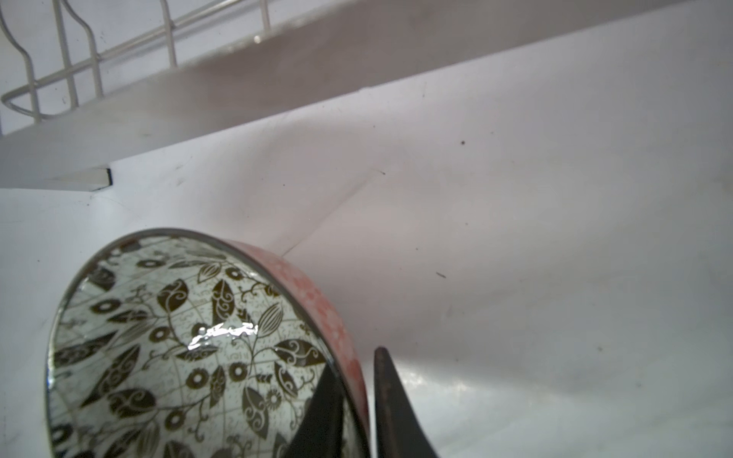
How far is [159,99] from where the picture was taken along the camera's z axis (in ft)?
0.199

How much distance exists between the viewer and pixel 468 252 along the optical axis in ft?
0.337

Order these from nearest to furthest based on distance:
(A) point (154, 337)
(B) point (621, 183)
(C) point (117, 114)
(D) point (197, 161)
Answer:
(C) point (117, 114)
(B) point (621, 183)
(A) point (154, 337)
(D) point (197, 161)

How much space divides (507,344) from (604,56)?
103 mm

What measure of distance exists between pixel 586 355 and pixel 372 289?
0.269 feet

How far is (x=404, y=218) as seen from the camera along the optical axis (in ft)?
0.356

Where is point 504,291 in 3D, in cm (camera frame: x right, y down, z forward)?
(5.8, 2.7, 10.0)

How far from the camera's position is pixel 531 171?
95 mm

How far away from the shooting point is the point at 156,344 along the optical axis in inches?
4.37

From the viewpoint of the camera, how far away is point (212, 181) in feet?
0.442

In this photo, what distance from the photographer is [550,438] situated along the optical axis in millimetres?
99

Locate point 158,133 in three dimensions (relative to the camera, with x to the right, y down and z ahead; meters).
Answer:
(-0.061, -0.024, 0.078)

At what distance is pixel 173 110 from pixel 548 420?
16.0 centimetres

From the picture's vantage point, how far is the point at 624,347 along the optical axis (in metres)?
0.090

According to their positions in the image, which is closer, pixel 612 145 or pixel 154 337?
pixel 612 145

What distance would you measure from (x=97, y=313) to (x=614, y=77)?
0.643 feet

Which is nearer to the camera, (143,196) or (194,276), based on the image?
(194,276)

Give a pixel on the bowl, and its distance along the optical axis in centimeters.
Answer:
(178, 348), 11.7 centimeters
